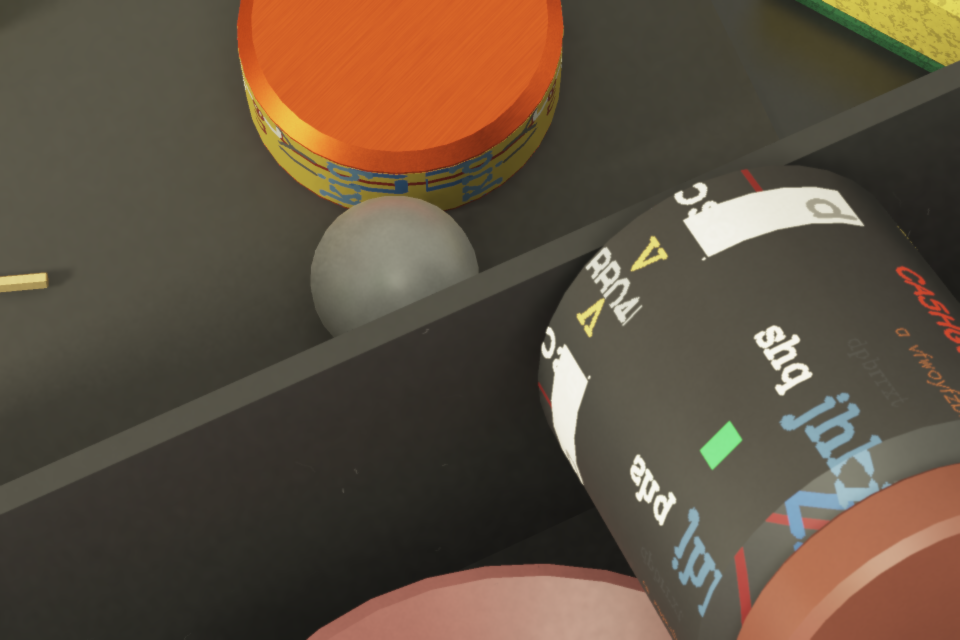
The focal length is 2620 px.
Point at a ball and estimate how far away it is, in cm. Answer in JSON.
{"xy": [386, 260], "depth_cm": 64.5}
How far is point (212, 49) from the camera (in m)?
0.716
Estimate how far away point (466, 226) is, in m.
0.696
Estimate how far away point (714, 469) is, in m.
0.461
